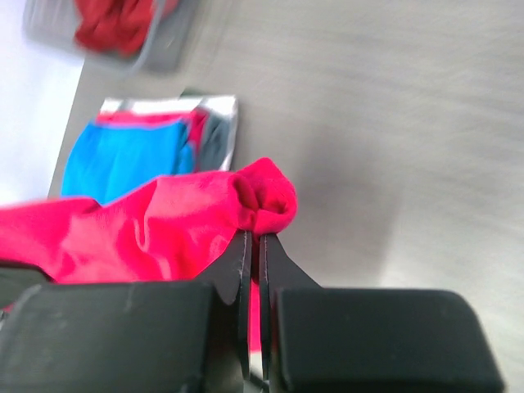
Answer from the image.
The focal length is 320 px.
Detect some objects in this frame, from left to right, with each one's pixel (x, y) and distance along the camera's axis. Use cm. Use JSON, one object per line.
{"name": "gray plastic basket", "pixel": [50, 23], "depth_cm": 54.4}
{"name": "blue folded cloth", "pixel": [105, 163], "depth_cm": 44.9}
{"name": "red cloth", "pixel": [122, 26], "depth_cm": 49.5}
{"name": "red cloth", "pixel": [170, 228], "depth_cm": 15.4}
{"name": "red cloth", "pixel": [196, 119], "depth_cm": 39.4}
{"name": "gray folded cloth", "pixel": [214, 142], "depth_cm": 41.2}

